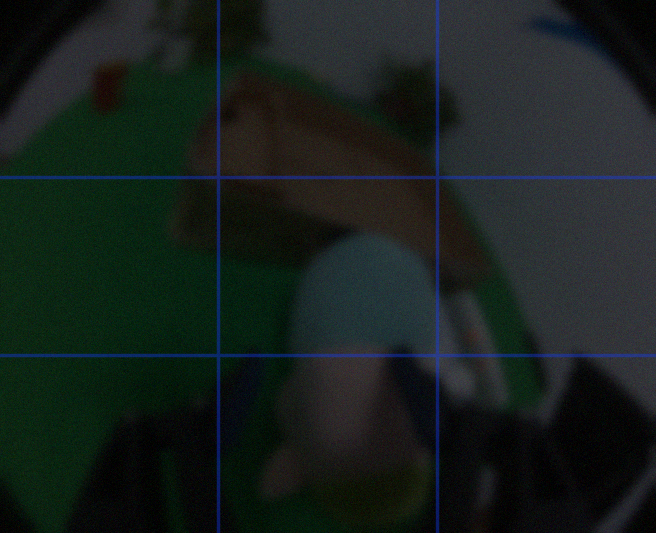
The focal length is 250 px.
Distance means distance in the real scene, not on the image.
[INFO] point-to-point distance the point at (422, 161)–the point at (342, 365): 593 millimetres.
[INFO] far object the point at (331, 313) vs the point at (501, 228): The point at (501, 228).
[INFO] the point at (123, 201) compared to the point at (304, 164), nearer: The point at (123, 201).
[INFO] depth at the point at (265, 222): 192 millimetres.
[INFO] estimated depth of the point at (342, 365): 119 millimetres.
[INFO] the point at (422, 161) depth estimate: 543 millimetres.
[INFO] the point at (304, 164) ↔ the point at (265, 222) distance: 223 millimetres.
